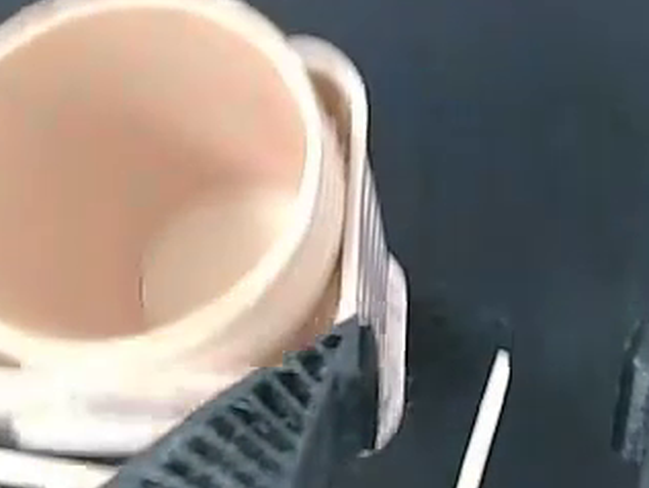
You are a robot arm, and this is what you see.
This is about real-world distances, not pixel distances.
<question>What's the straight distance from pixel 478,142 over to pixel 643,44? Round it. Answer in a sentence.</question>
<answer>The straight-line distance between pixel 478,142 and pixel 643,44 is 8 cm.</answer>
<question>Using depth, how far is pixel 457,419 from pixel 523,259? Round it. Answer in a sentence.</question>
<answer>As the crow flies, pixel 457,419 to pixel 523,259 is 6 cm.</answer>
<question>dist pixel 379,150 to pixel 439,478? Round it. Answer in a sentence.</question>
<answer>From pixel 379,150 to pixel 439,478 it is 12 cm.</answer>
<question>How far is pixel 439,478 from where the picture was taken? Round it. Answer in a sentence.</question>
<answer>The depth of pixel 439,478 is 32 cm.</answer>
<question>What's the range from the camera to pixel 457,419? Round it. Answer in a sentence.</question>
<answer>The distance between the lens and pixel 457,419 is 32 cm.</answer>
